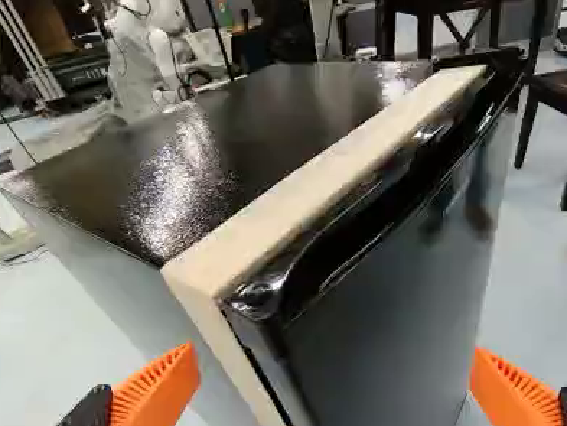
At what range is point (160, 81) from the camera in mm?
3033

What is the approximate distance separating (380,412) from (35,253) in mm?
2340

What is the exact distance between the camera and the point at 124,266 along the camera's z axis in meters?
0.269

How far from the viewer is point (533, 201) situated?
1.472 m

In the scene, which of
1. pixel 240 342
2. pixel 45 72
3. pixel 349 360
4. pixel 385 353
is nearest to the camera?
pixel 240 342

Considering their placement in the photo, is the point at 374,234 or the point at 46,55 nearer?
the point at 374,234

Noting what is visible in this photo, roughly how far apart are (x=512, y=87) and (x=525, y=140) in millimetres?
1652

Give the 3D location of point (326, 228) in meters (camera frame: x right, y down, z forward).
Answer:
(0.028, 0.010, 0.216)

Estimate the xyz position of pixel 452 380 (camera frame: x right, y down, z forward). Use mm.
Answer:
(307, 303, 551)

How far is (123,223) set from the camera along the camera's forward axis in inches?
11.12

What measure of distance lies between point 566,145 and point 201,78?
2.286m

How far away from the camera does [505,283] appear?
3.629ft

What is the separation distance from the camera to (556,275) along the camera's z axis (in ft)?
3.538

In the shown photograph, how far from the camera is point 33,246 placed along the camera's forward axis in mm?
2162

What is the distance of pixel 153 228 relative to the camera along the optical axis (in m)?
0.263

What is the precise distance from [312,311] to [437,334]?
0.288 metres

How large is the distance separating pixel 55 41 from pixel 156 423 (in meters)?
6.043

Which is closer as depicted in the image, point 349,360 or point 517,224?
point 349,360

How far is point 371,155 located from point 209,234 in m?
0.138

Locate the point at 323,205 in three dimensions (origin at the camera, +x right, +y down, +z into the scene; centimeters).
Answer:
(2.7, -0.4, 23.1)

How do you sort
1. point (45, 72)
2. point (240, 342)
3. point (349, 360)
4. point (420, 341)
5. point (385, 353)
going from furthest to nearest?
point (45, 72) > point (420, 341) > point (385, 353) > point (349, 360) > point (240, 342)

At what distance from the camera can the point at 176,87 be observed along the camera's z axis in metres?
2.471
